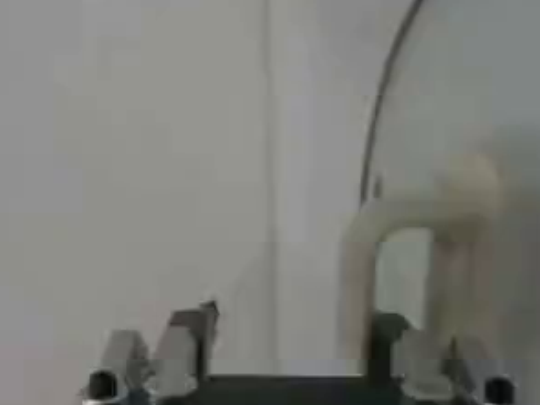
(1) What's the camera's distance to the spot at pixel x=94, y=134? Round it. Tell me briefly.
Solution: About 21 inches.
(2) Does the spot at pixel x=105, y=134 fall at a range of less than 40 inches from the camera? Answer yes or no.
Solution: Yes.
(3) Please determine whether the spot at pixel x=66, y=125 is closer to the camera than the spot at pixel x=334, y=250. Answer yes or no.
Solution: No.
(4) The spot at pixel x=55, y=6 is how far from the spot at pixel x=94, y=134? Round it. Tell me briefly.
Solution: Straight line: 5 inches.
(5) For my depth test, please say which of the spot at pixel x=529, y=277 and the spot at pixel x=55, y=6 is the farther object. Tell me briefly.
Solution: The farther one is the spot at pixel x=55, y=6.
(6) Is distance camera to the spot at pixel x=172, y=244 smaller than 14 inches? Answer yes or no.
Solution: No.
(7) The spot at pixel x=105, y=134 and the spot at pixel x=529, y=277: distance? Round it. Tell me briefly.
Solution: Somewhere around 16 inches.
